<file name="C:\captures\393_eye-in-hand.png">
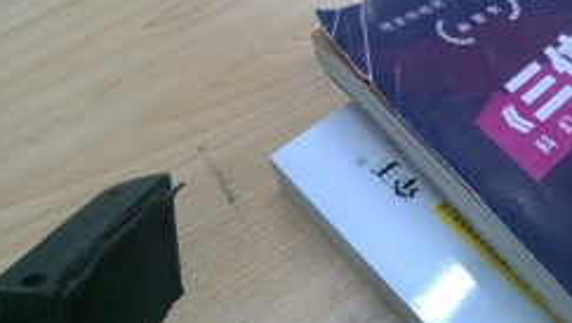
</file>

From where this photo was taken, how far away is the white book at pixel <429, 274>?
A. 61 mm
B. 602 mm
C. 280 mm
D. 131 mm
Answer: D.
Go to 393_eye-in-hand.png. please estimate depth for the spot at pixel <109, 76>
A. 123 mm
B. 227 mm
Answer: B.
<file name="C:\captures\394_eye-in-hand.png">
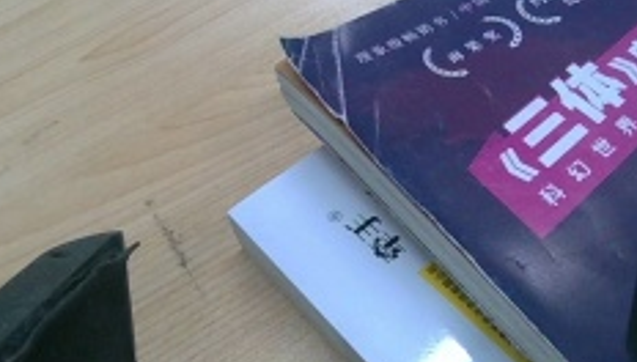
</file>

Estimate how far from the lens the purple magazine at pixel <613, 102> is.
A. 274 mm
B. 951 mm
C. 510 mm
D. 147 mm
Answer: D.
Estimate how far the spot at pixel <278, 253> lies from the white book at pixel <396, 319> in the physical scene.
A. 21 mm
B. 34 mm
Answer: B.
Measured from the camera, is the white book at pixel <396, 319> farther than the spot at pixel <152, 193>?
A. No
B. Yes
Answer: A.
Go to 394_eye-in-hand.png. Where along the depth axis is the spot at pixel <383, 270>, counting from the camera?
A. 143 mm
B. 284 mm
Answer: A.
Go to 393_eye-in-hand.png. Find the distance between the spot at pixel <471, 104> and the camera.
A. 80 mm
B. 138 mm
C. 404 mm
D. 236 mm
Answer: B.
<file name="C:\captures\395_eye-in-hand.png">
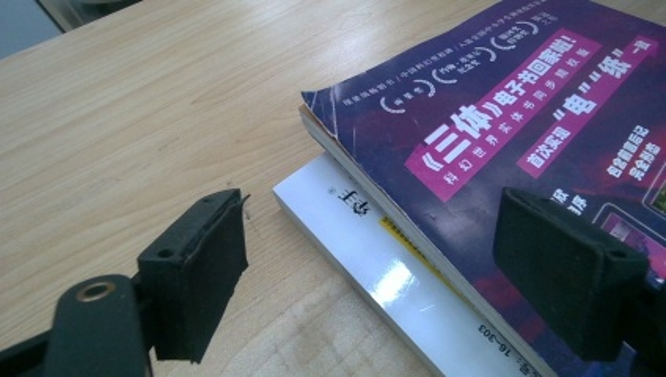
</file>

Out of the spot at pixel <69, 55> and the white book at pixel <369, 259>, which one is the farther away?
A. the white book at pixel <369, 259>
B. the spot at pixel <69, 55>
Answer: B.
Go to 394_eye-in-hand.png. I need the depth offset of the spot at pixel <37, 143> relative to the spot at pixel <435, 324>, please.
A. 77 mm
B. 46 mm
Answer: A.
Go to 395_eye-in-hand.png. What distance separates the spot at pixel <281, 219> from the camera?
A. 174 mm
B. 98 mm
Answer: A.
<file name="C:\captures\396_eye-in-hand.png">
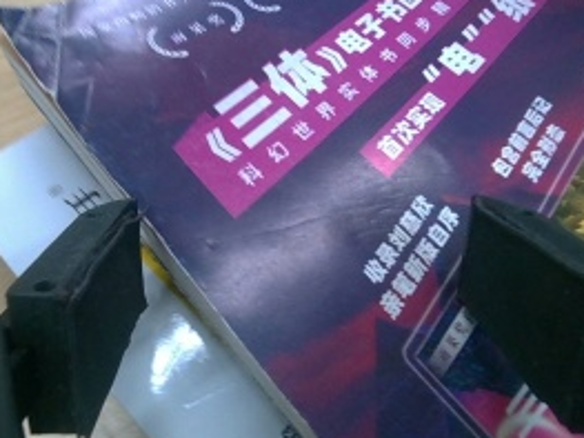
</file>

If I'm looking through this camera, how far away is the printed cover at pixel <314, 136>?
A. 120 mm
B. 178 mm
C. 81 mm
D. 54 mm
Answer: A.
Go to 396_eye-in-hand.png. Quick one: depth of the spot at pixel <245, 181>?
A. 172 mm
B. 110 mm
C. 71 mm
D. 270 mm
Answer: B.
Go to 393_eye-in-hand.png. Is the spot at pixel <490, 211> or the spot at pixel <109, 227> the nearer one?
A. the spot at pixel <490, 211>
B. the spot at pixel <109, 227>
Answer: B.
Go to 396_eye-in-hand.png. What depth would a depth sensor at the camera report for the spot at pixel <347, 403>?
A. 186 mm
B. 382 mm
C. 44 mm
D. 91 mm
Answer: D.
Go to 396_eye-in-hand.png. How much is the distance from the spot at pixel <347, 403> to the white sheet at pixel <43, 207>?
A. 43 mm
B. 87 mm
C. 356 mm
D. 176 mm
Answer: B.
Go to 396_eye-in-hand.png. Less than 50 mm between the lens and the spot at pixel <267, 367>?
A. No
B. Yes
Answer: A.
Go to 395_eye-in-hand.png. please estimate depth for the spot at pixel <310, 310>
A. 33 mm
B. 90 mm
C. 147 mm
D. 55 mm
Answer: C.
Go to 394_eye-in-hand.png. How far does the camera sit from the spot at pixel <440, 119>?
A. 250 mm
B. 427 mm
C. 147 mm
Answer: C.
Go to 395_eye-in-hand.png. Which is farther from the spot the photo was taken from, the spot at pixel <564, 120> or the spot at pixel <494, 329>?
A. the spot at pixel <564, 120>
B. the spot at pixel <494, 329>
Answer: A.
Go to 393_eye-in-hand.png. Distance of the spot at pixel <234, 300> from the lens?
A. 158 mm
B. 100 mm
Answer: A.
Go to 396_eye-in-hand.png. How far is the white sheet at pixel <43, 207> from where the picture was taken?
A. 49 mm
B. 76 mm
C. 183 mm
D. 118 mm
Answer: D.
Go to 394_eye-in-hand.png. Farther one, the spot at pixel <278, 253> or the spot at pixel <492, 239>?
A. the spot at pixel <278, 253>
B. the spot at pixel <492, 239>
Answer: A.
